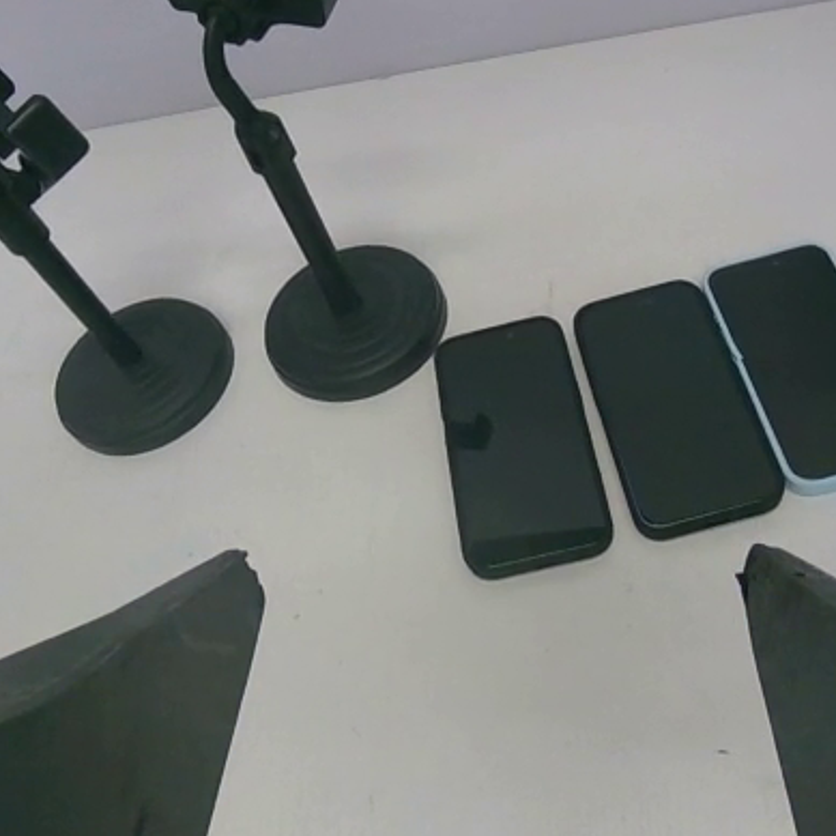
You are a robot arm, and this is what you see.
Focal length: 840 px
<question>What distance is there between the pale blue case near (811, 488) and the stand near (147, 372)? Reply in plain English.</question>
<answer>They're about 38.3 cm apart.</answer>
<question>Need the farther of the stand near (147, 372) and the phone near (690, 448) from the camera. Reply in plain English.</question>
<answer>It would be the stand.</answer>
<question>Compared to 20 cm, is the phone near (690, 448) wider? Reply YES or NO.</question>
<answer>NO</answer>
